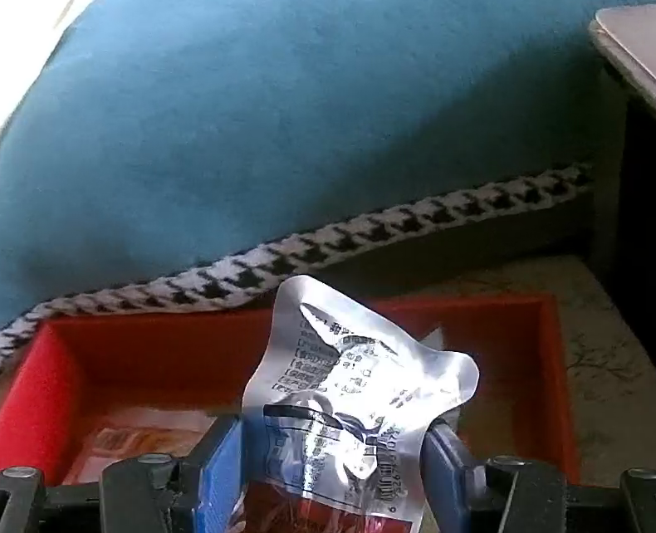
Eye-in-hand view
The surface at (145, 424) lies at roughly 13.0 in from the camera.
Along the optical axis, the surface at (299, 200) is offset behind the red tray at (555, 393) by 2.2 in.
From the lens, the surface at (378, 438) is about 5.2 in away.
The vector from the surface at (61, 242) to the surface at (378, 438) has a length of 9.0 in.
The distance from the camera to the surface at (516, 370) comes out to 12.0 in.
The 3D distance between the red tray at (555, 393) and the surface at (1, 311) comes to 11.7 in.
